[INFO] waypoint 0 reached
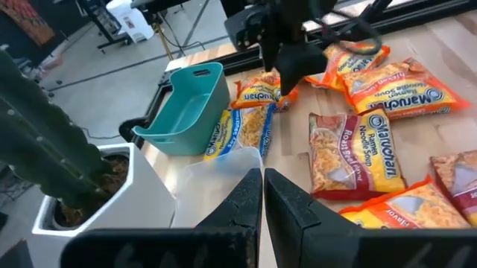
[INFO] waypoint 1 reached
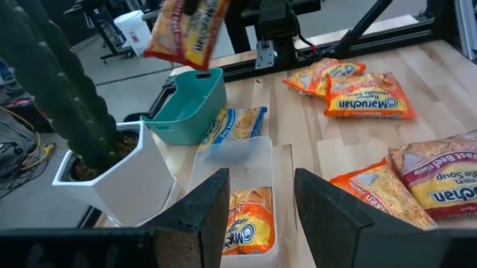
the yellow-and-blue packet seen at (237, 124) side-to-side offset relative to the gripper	Left 0.018 metres
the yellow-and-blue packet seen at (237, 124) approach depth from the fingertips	0.356 metres
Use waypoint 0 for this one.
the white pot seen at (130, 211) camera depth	0.281 metres
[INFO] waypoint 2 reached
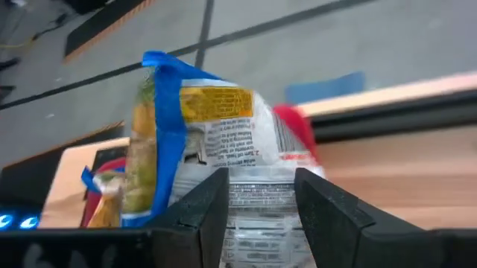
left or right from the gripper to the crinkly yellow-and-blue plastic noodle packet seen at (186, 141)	Left
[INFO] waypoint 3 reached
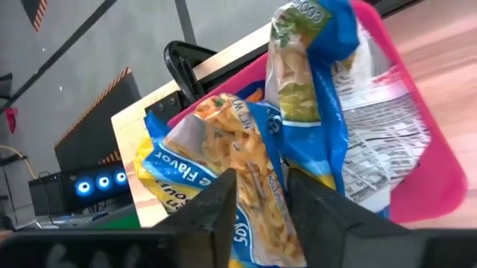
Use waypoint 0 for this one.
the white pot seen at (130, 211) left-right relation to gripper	Left
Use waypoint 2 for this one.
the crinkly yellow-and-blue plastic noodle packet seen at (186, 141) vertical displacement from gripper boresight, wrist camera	Up 0.015 metres
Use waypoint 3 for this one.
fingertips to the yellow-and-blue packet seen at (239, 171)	0.012 metres
